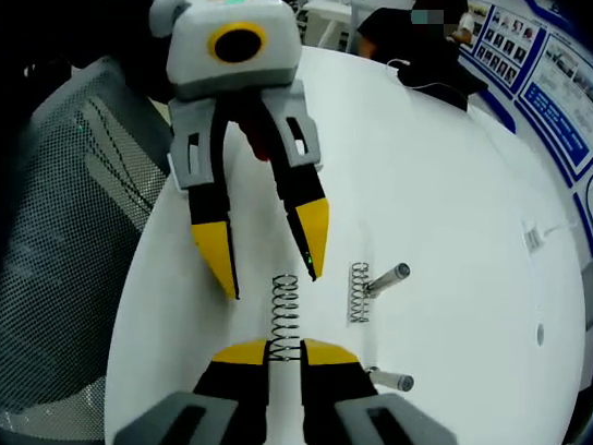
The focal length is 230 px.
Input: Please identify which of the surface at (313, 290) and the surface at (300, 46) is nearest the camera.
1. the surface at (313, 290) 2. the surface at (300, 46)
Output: 2
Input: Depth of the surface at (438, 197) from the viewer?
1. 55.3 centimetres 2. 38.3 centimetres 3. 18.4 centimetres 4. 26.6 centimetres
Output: 4
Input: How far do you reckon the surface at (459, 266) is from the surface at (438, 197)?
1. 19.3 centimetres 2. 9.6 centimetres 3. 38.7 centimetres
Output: 2
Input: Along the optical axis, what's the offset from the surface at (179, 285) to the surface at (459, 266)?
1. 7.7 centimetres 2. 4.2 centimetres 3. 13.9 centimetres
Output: 2
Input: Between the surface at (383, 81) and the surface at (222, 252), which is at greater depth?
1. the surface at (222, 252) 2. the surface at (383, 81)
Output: 2
